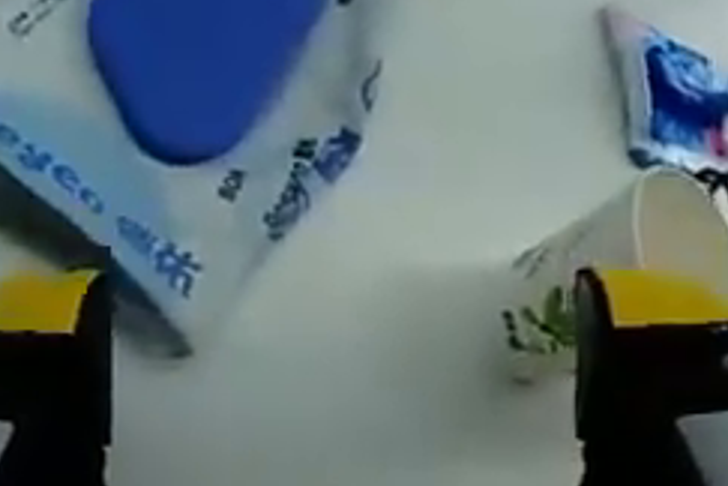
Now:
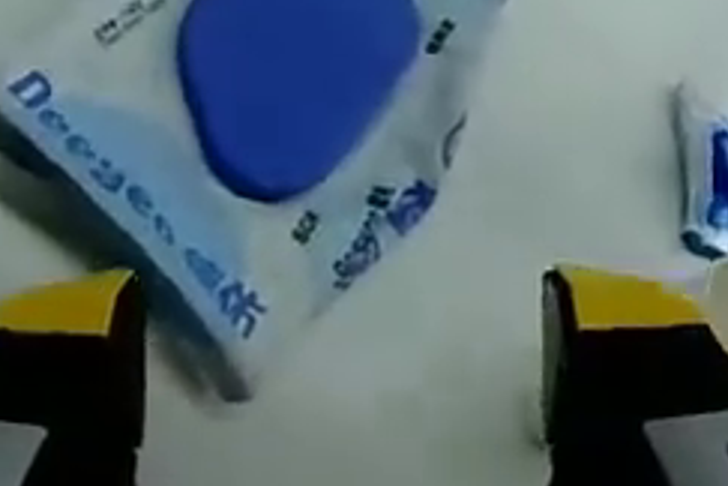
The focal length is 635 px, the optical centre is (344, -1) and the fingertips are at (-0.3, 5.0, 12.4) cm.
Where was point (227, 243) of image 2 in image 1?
[156, 208]
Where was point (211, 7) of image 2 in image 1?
out of view
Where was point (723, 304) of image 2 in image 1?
[658, 213]
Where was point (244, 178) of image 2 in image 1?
[166, 145]
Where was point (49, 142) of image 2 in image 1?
out of view
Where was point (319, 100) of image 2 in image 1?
[231, 62]
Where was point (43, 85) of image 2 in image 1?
out of view
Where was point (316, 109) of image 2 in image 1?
[229, 71]
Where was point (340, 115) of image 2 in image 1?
[254, 75]
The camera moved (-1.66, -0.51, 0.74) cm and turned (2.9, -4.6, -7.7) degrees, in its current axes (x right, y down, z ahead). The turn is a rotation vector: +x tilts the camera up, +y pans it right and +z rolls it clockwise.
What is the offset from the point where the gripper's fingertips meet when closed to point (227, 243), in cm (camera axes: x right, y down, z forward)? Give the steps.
Match in image 1: (156, 208)
Lens distortion: too large to triangulate
Depth by eye ≈ 16.5 cm
Right of the camera ≈ -3.3 cm
Down from the camera ≈ 6.8 cm
Offset = (right, down, depth) - fingertips = (-3.3, 6.8, 16.5) - (-0.3, 5.0, 12.4) = (-3.0, 1.8, 4.1) cm
Would the fingertips close on that exact spot? no
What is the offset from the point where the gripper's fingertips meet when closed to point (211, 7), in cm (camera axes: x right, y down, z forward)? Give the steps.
Match in image 1: out of view, so can't triangulate
Depth by eye ≈ 20.2 cm
Right of the camera = (x - centre x) * depth / focal length = (211 - 344) * 20.2 / 635 = -4.2 cm
Down from the camera = (y - centre y) * depth / focal length = (7 - (-1)) * 20.2 / 635 = 0.3 cm
Offset = (right, down, depth) - fingertips = (-4.2, 0.3, 20.2) - (-0.3, 5.0, 12.4) = (-3.9, -4.7, 7.8) cm
Would the fingertips close on that exact spot? no
